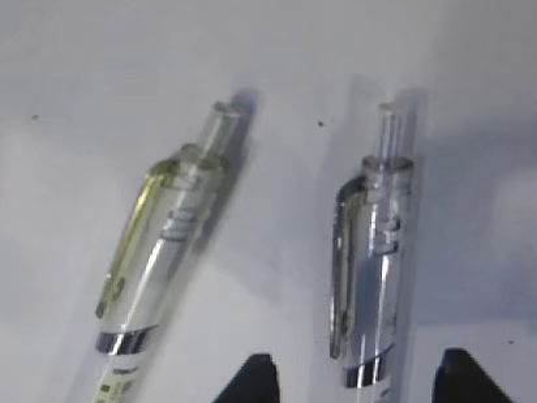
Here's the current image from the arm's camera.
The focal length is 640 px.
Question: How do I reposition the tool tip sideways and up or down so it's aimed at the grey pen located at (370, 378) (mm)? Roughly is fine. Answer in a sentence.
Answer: Centering the claw on the grey pen located at (370, 378) means moving it 5 mm to the right and 15 mm down.

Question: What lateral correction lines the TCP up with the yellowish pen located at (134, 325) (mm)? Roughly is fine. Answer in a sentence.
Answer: Measured left/right from the fingertips, the yellowish pen located at (134, 325) sits 48 mm to the left.

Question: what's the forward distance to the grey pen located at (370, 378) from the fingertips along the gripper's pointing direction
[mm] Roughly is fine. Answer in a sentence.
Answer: The forward distance from the fingertips along the gripper's pointing direction to the grey pen located at (370, 378) is 18 mm.

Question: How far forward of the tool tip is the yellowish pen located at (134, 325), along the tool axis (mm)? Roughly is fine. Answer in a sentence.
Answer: Along where the gripper points, the separation between its tips and the yellowish pen located at (134, 325) is 25 mm.

